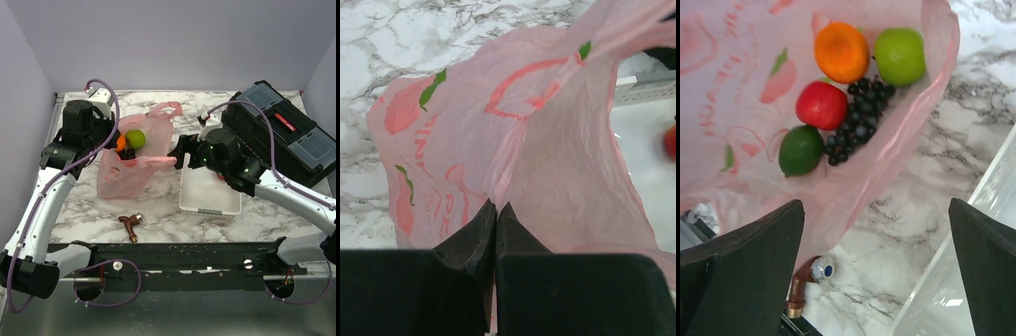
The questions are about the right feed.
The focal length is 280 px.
The dark green fruit at (x=801, y=150) width? (in millimetres)
=> 68 mm.
how far away is the red fruit at (x=823, y=106) from the light green fruit at (x=900, y=56)
(in millimetres)
=> 123 mm.
Edge to edge, how wide is the red fruit at (x=823, y=106)? (in millimetres)
=> 69 mm.
